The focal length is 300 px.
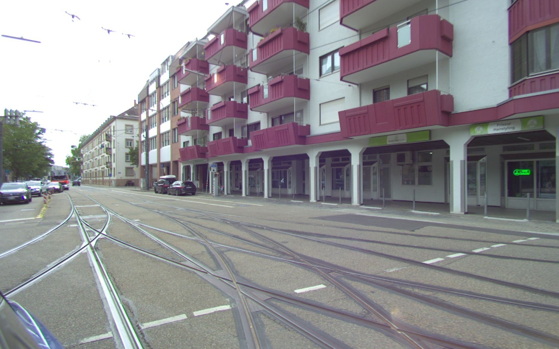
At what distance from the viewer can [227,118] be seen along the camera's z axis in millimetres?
24029

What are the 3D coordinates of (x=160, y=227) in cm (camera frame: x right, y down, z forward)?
(-397, 171, 1012)

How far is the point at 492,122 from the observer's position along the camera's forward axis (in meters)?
11.0

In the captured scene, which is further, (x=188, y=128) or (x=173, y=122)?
(x=173, y=122)

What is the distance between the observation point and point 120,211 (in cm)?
1613

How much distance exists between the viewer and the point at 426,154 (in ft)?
68.3

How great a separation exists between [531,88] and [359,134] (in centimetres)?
632

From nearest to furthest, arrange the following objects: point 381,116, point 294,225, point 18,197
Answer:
point 294,225 → point 381,116 → point 18,197

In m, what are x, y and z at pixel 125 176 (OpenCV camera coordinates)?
(-34.97, 0.33, 68.52)

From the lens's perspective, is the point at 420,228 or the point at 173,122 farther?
the point at 173,122

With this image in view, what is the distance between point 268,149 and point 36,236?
14221 mm

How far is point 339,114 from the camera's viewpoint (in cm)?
1690

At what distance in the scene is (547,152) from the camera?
12.9m

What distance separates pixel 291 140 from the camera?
18218 mm

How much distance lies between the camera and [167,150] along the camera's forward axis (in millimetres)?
40977

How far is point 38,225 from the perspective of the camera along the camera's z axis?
37.0 feet

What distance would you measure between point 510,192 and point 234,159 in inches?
753

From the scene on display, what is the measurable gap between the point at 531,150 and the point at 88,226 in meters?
18.1

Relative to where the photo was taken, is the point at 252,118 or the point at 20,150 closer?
the point at 252,118

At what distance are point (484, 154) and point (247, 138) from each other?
16.0m

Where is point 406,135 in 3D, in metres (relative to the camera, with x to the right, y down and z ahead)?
(5.66, -1.70, 13.57)

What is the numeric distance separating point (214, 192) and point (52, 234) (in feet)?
57.7

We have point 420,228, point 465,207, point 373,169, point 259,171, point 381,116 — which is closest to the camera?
point 420,228
